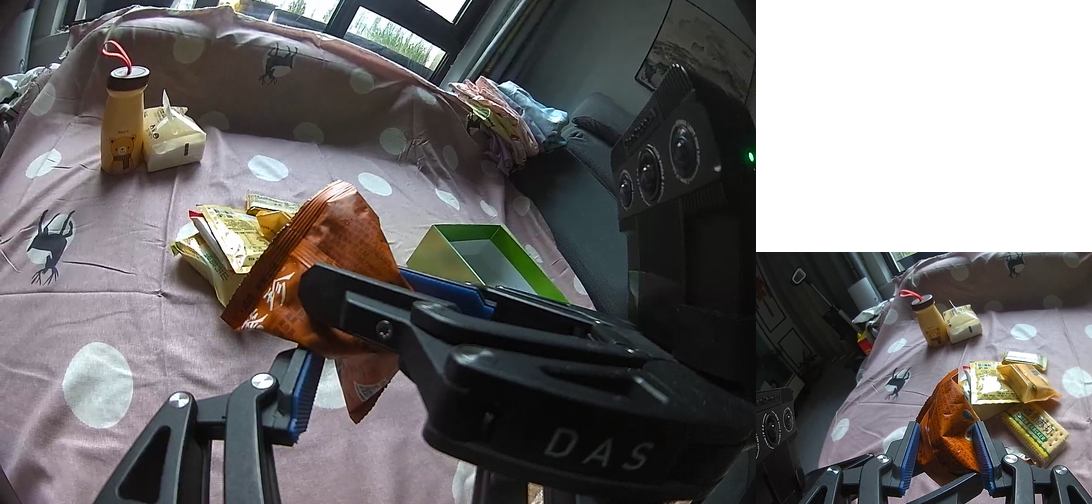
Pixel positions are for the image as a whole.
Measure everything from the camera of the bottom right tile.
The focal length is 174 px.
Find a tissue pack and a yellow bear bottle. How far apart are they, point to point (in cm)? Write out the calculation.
Tissue pack: pixel (964, 324), depth: about 42.2 cm
Yellow bear bottle: pixel (931, 321), depth: about 43.0 cm
Offset in the image plane: about 8.3 cm
Depth offset = 43.0 - 42.2 = 0.8 cm
Distance = sqrt(offset in the image plane^2 + depth offset^2) = sqrt(8.3^2 + 0.8^2) = 8.3 cm
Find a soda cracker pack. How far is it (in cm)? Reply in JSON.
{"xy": [1037, 431], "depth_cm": 21.1}
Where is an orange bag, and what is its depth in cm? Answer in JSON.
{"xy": [950, 431], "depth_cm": 10.5}
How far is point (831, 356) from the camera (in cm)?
193.7
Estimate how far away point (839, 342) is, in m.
1.726
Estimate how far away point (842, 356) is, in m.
1.908
